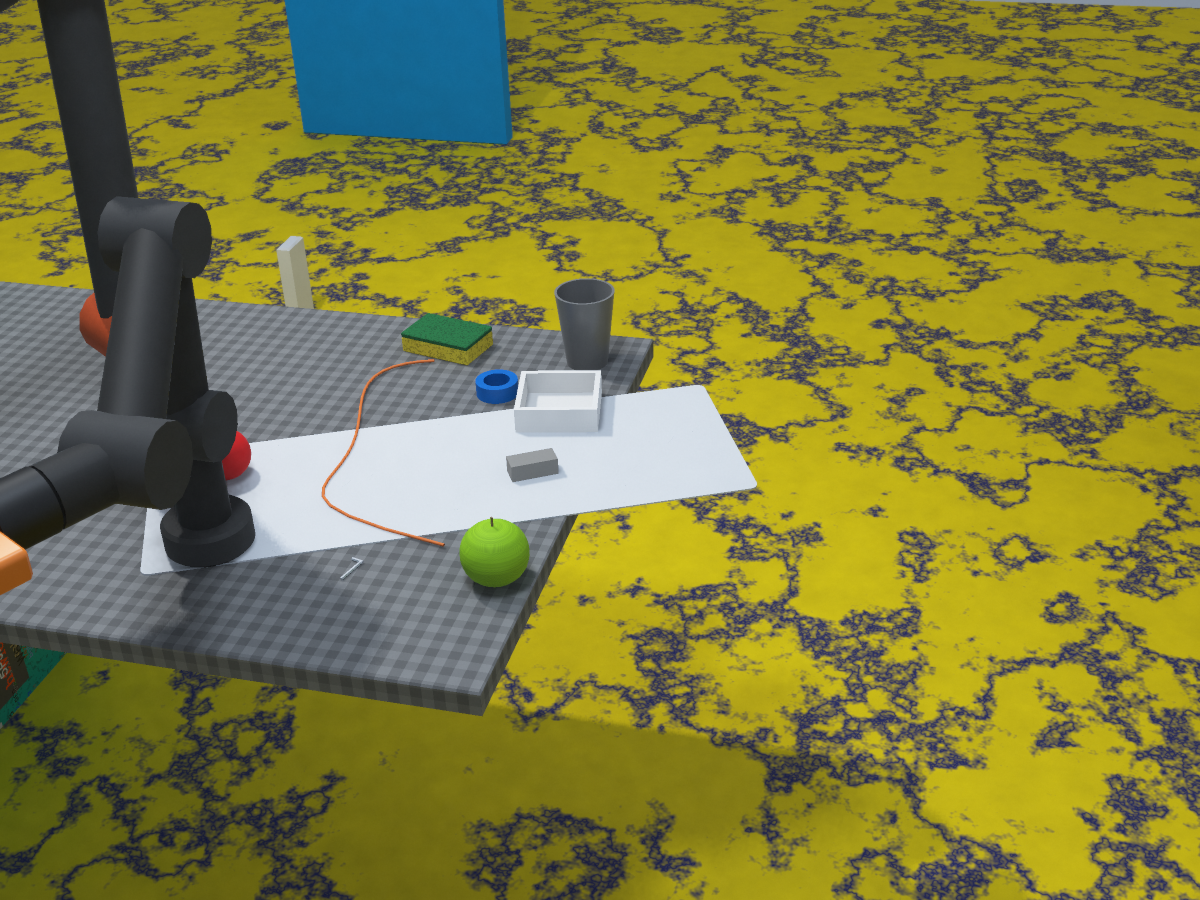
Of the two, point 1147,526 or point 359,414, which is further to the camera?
point 1147,526

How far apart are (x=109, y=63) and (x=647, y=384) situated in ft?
5.816

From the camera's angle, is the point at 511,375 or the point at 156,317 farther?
the point at 511,375

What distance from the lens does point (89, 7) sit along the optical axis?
1406 mm

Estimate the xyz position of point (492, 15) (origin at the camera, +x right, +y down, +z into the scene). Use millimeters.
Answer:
(-306, -1238, 4177)

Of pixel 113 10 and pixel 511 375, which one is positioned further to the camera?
pixel 113 10

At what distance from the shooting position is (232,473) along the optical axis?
5.255ft

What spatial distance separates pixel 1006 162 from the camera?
4119mm

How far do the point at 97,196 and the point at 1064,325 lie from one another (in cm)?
235.4

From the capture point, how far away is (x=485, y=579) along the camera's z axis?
1.414m

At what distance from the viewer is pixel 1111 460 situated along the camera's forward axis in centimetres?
278.8

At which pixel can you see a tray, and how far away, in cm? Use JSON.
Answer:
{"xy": [558, 401], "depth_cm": 174.2}

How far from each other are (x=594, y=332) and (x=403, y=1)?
275.8 cm

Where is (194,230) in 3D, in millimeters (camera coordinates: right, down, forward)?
(-373, -202, 1348)

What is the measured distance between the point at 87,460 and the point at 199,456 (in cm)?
31.9

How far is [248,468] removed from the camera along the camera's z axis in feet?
5.390

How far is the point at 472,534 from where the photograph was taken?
55.84 inches

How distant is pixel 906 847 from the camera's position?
1.984 m

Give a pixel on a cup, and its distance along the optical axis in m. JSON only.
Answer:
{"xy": [585, 321], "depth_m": 1.767}
